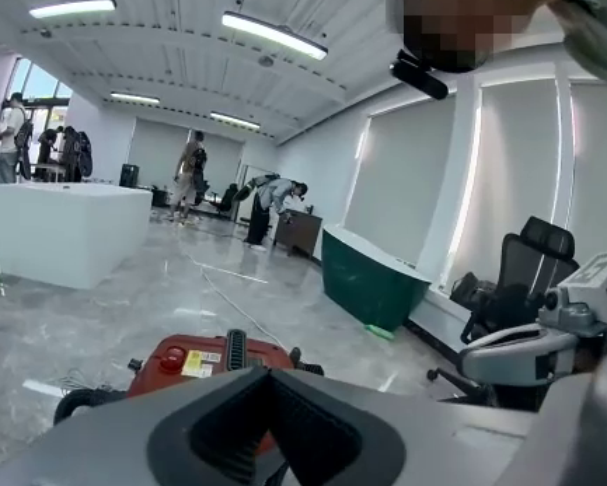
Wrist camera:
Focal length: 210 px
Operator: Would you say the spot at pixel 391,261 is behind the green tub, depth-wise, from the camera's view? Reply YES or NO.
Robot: YES
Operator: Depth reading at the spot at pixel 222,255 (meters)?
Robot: 2.38
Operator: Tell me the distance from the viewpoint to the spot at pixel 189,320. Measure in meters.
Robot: 0.98
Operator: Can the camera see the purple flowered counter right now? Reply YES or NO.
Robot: NO
